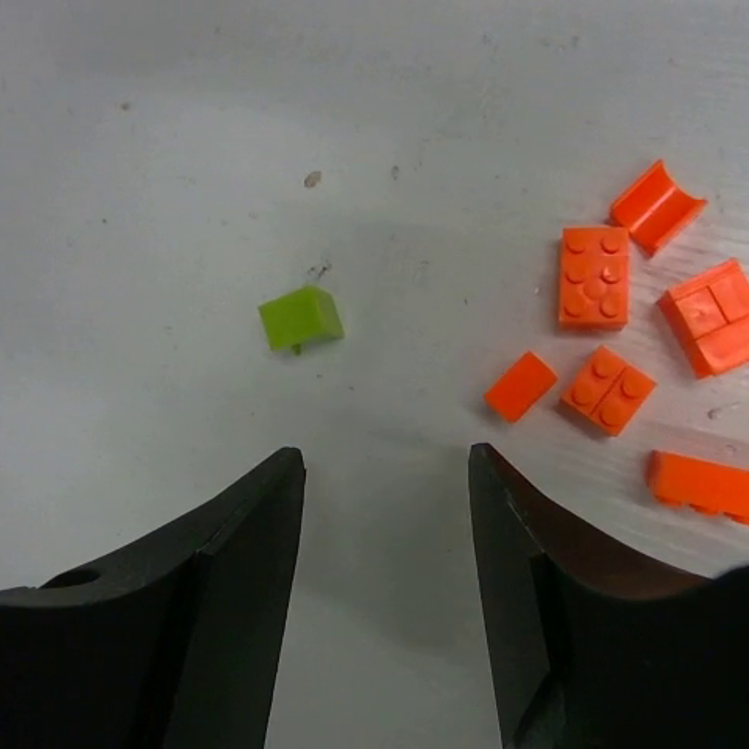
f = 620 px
In the camera image, which one lacks the other on its right side: the lime green brick at x=298, y=319 or the small orange lego at x=610, y=389?
a: the small orange lego b: the lime green brick
a
Would light from a torch held at the lime green brick at x=298, y=319 have to travel right or left across the picture to reach the small smooth orange brick at x=526, y=381?
a: left b: right
b
